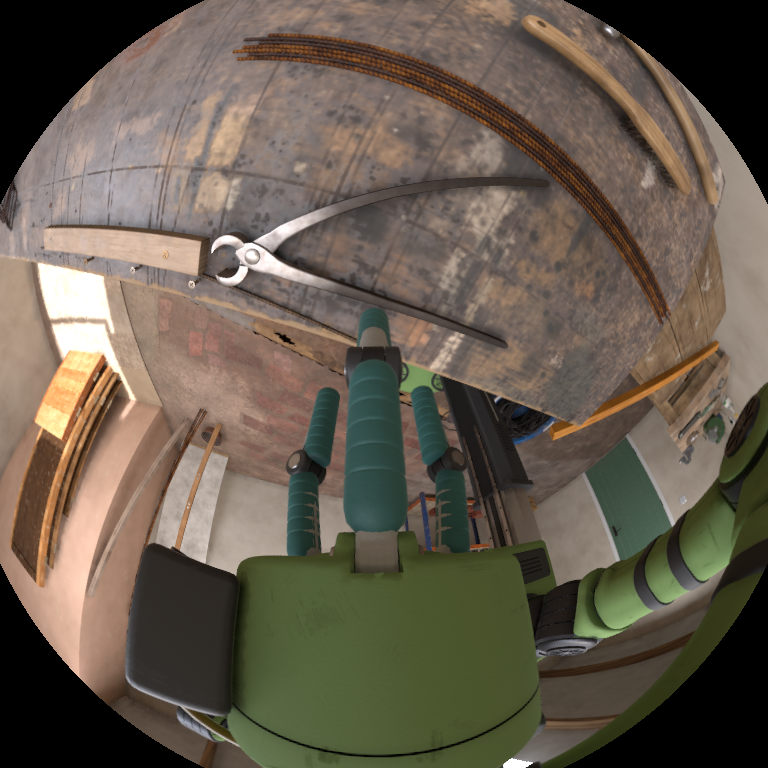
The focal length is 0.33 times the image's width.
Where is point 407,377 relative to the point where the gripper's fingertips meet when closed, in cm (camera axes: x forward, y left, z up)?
(99.0, -10.8, 3.0)

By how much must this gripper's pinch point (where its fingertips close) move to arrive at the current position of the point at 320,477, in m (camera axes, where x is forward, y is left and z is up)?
(-0.020, 0.025, -0.043)

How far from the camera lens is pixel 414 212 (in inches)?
6.72

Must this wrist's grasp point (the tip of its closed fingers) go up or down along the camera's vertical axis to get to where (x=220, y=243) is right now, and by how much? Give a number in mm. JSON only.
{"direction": "up", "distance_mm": 114}

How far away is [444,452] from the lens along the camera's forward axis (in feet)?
0.371

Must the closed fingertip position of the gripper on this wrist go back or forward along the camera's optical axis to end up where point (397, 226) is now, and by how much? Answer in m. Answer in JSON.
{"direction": "forward", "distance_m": 0.046}

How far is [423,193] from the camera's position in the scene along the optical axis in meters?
0.160

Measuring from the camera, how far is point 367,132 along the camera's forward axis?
4.90 inches

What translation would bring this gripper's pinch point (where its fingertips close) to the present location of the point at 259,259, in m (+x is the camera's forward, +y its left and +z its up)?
(0.041, 0.096, 0.102)

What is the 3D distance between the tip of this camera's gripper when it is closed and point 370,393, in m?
0.071

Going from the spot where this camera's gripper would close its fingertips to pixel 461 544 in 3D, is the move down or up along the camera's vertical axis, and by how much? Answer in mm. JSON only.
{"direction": "down", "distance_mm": 59}

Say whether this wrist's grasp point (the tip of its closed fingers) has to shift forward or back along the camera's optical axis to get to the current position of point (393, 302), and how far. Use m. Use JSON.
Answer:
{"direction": "forward", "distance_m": 0.080}

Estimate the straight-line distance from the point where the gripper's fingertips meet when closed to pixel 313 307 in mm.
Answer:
129

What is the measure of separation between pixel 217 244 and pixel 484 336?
0.852 feet

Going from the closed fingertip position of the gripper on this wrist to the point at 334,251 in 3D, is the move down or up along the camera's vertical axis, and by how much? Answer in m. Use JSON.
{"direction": "up", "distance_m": 0.111}

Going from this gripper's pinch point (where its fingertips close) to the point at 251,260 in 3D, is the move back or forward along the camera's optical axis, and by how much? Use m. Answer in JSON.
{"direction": "forward", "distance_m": 0.038}

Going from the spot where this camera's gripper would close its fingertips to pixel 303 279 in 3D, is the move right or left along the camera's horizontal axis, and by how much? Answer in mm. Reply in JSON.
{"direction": "left", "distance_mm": 62}

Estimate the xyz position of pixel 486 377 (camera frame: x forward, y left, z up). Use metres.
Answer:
(0.286, -0.121, 0.008)
